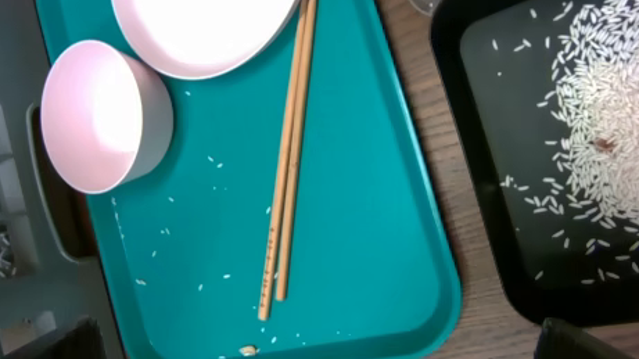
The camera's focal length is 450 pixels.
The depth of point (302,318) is 34 centimeters.
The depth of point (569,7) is 25 centimeters.
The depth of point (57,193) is 42 centimeters.
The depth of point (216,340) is 37 centimeters.
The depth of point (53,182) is 42 centimeters.
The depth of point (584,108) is 25 centimeters.
